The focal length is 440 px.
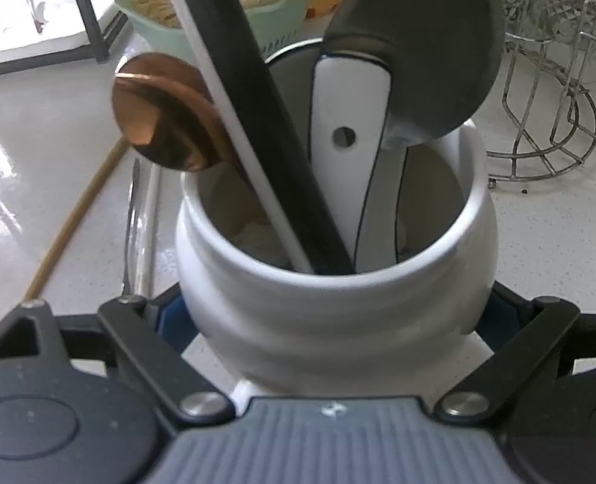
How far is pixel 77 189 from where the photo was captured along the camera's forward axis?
0.872 ft

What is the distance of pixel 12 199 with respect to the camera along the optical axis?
265mm

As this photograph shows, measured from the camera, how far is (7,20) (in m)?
0.369

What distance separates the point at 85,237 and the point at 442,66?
228mm

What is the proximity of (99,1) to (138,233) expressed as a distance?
0.338 meters

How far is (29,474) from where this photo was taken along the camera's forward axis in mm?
43

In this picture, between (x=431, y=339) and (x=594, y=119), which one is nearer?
(x=431, y=339)

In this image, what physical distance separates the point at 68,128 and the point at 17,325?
0.906ft

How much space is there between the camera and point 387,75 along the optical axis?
0.082 m

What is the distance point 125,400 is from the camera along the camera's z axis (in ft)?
0.193

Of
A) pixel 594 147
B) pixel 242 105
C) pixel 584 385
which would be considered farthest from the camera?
pixel 594 147

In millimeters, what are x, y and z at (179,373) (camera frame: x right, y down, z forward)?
(-19, 22, 68)

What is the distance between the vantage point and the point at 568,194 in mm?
233

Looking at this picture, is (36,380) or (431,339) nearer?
(36,380)

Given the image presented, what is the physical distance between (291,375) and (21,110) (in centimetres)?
36.3

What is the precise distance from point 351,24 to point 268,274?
5.3 cm

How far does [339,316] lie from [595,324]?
0.053 m

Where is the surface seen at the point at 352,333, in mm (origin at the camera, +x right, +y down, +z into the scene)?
(10, 18, 83)

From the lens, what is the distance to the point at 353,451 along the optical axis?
0.053m

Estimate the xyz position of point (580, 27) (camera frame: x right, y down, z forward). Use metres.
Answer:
(0.190, -0.138, 0.227)

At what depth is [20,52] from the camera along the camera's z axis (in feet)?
1.156

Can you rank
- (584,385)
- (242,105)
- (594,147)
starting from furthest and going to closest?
(594,147) → (242,105) → (584,385)

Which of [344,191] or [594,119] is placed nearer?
[344,191]
